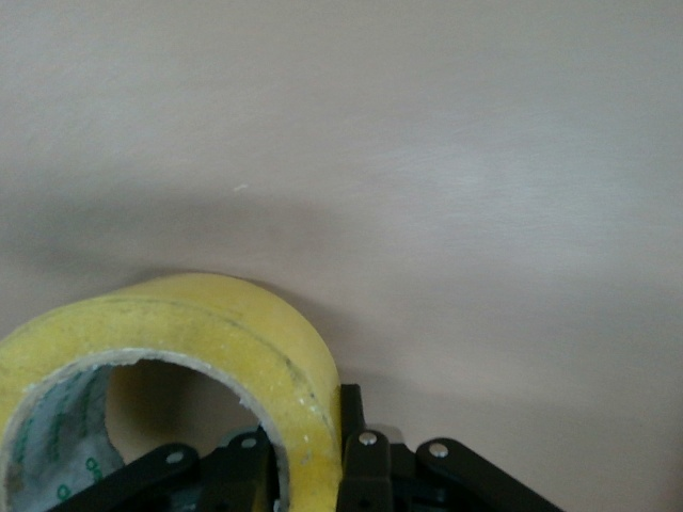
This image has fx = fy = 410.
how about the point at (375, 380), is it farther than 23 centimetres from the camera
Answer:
no
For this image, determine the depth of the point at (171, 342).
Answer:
roughly 11 centimetres
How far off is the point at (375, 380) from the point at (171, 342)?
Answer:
roughly 9 centimetres
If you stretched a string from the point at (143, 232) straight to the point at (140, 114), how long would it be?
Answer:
roughly 4 centimetres
